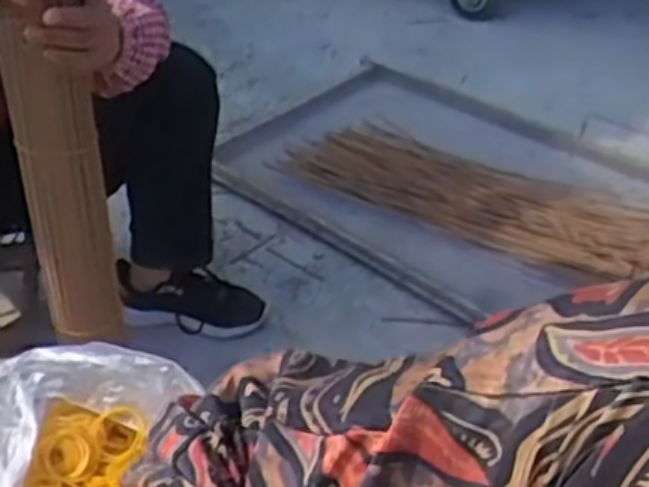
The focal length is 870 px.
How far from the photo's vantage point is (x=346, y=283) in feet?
4.591

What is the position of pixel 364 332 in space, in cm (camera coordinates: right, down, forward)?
(6.0, 13.6, 132.7)

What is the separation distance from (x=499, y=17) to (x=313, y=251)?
41.81 inches

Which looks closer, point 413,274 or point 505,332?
point 505,332

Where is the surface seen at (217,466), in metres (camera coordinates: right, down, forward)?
(-0.042, 0.088, 0.343)

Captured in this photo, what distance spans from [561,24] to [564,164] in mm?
582

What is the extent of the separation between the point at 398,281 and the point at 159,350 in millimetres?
390

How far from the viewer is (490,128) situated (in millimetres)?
1849

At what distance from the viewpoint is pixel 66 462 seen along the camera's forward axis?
2.314 feet

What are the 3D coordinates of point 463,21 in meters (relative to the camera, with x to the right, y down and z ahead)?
(0.358, -0.572, 2.262)

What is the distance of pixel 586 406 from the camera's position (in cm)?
24.8

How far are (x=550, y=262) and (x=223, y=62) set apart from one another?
3.188 ft

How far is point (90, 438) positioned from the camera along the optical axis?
28.32 inches

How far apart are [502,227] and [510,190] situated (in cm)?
15.3

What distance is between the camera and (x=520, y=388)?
10.46 inches

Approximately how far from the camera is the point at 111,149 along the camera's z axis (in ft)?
3.804

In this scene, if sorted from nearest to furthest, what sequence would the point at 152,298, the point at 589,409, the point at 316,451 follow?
the point at 589,409 < the point at 316,451 < the point at 152,298

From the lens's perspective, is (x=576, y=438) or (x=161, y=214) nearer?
(x=576, y=438)

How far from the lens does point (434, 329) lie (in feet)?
4.352

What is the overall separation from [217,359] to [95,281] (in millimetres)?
382

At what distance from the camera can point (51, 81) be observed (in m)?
0.784

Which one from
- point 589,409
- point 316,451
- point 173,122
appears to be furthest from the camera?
point 173,122

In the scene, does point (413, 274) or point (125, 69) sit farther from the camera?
point (413, 274)
